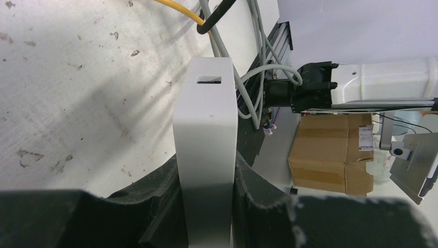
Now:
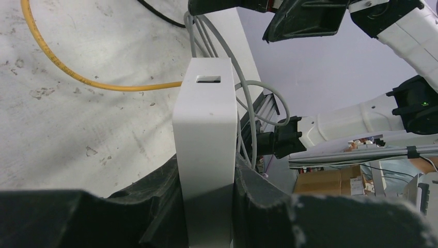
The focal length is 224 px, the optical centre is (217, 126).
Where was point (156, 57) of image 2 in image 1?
out of view
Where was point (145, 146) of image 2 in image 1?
[128, 124]
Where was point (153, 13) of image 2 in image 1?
out of view
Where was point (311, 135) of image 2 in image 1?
[348, 88]
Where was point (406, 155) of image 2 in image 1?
[431, 107]
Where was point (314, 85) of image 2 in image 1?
[345, 14]
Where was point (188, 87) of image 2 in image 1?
moved
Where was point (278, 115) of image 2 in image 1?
[291, 50]
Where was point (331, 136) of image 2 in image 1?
[373, 94]
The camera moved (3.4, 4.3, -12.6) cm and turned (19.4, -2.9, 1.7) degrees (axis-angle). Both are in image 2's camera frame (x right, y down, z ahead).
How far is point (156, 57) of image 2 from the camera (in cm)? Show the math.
Same point in image 1: out of view, so can't triangulate
Estimated depth: about 38.1 cm
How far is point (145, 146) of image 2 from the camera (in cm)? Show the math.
Same point in image 1: (128, 124)
Lens distortion: small
With the camera's turn undone = (128, 124) rotated by (-19.4, 2.9, -1.7) degrees = (137, 205)
Shift in y = 205 - 146 = 59 px
Pixels from centre = 205 - 126 = 79 px
Depth = (focal length * move down - pixels from centre * move ahead) / shift = (224 * 4.3 - 79 * (-12.6)) / 59 = (963.2 - (-995.4)) / 59 = 1958.6 / 59 = 33.2 cm
